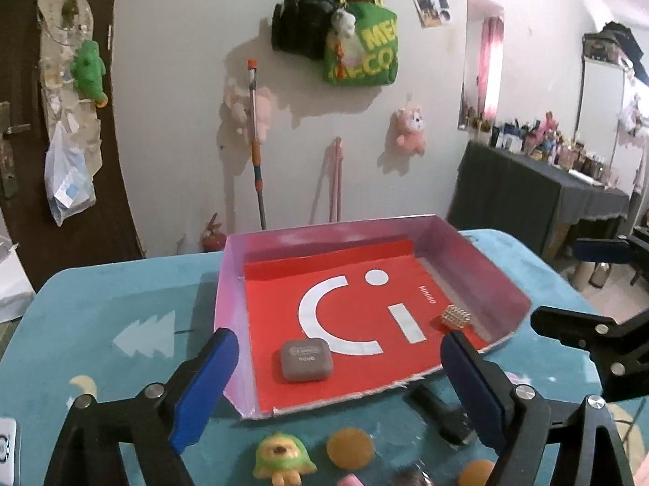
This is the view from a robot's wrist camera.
**Question:** On which side should I place a label so it stays clear of the gold studded box near (456,317), left or right?
**Answer:** left

**Question:** After a horizontal flip (left swapped with right), which half of the image would the part of the gold studded box near (456,317) be in, left or right?
**Answer:** left

**Question:** To widen the gap between the green toy and the black bottle near (441,414) by nudging only the black bottle near (441,414), which side of the black bottle near (441,414) do you touch, left or right, in the camera's view?
**Answer:** left

**Question:** If this photo were rotated a full 360 degrees, would the green toy end up to the left or right of the black bottle near (441,414)?
**Answer:** left

